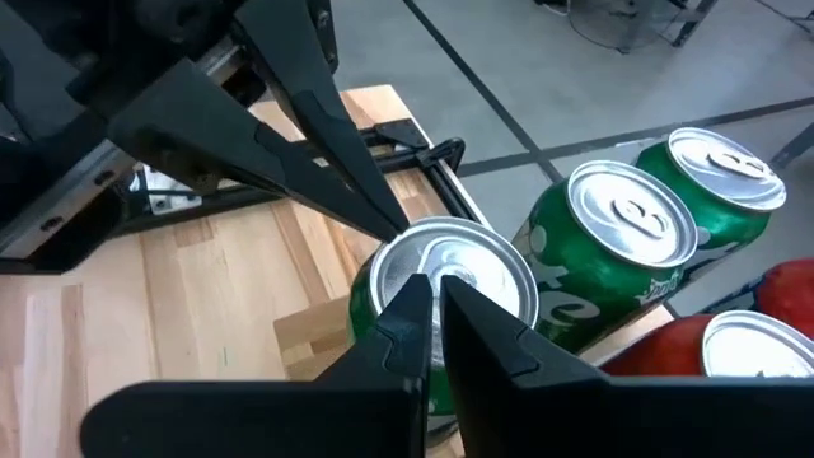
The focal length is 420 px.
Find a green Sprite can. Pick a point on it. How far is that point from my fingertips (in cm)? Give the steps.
Where the fingertips would meet: pixel (443, 295), depth ~ 10.9 cm
Green Sprite can: pixel (603, 242), depth ~ 15.3 cm
Forward = object depth - fingertip depth = 15.3 - 10.9 = 4.4 cm
Right of the fingertips ~ 6.4 cm
Down from the fingertips ~ -1.2 cm
Total distance = sqrt(forward**2 + right**2 + down**2) = sqrt(4.4**2 + 6.4**2 + (-1.2)**2) = 7.9 cm
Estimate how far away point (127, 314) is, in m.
0.391
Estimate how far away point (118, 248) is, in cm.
42.9
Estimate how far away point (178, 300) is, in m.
0.407
